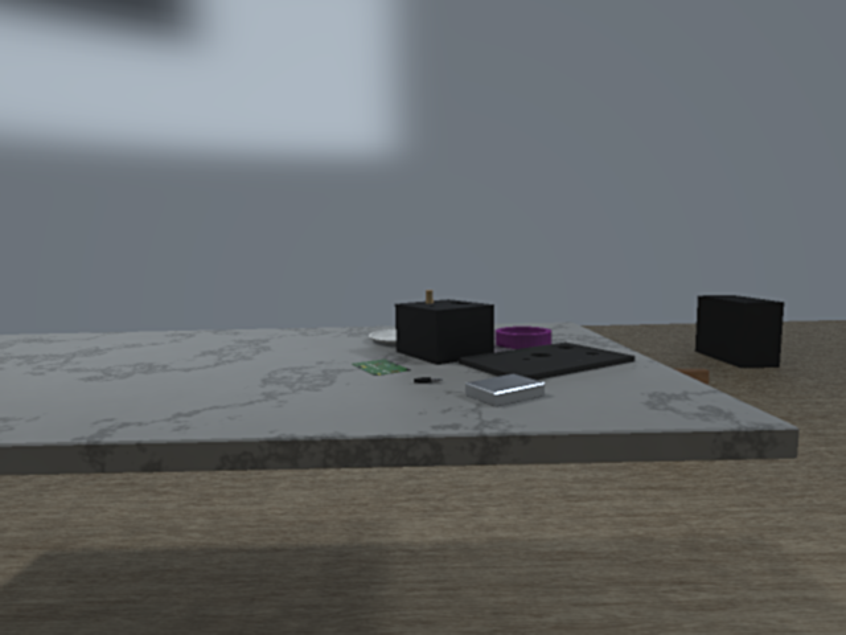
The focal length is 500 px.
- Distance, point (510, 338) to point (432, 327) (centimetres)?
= 16.6
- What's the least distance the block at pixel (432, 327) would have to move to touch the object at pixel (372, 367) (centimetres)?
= 4.1
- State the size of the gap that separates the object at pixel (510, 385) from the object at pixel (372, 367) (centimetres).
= 13.9
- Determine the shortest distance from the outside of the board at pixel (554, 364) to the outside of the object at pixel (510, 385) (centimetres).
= 1.3
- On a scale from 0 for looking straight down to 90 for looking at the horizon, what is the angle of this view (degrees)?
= 83
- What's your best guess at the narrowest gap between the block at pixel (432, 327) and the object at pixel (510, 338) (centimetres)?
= 5.3
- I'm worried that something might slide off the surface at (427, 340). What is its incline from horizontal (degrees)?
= 90
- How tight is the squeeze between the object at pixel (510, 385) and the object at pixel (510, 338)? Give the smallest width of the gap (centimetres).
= 22.4
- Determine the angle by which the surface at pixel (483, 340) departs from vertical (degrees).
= 0
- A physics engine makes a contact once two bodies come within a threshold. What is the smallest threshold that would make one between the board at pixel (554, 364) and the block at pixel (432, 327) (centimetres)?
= 1.1
